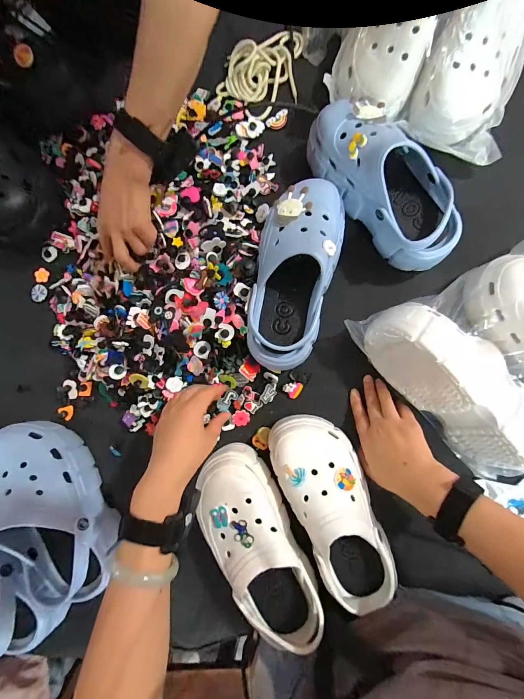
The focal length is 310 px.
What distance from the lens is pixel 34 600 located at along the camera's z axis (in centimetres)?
41.0

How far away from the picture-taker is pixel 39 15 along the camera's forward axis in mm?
453

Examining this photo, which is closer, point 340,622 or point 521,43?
point 340,622

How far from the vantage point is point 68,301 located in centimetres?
47.8

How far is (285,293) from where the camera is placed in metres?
0.43

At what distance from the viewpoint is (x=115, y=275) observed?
18.35 inches

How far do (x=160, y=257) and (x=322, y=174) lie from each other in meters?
0.27

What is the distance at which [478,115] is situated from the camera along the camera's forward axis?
1.396 ft

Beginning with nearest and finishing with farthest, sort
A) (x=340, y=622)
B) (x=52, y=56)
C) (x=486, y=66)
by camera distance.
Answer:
(x=340, y=622), (x=486, y=66), (x=52, y=56)

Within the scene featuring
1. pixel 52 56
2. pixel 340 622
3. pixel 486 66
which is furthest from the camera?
pixel 52 56

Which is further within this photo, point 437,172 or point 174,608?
point 174,608

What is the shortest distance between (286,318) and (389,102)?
33.8 centimetres

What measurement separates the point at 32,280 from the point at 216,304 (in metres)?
0.33

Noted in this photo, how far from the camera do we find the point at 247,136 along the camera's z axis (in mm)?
498

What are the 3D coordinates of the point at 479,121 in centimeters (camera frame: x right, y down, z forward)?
(30.3, -31.8, 43.2)

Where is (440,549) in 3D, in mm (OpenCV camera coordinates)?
(252, 283, 440)

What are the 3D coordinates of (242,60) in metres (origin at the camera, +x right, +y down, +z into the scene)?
(-0.030, -0.453, 0.487)

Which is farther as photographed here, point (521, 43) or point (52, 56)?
point (52, 56)

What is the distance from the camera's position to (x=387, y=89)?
43.1 cm

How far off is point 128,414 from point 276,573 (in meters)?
0.31

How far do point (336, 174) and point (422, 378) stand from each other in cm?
30.4

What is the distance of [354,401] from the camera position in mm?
463

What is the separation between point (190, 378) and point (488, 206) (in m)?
0.59
